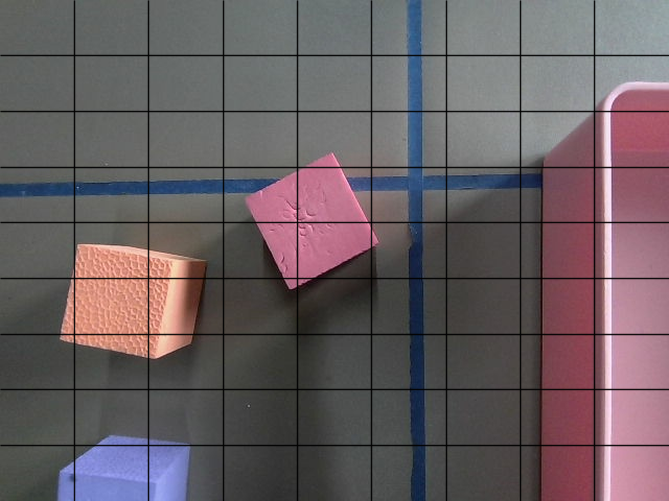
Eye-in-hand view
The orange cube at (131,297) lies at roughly 28.9cm from the camera.
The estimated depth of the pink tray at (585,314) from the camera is 25.8cm.
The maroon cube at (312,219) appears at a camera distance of 28.7cm.
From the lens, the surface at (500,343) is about 33.7cm away.
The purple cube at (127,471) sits 30.0cm from the camera.
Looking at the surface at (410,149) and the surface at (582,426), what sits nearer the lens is the surface at (582,426).
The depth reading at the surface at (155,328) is 28.8cm.
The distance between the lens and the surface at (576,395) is 27.1cm.
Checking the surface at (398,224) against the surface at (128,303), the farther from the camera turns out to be the surface at (398,224).
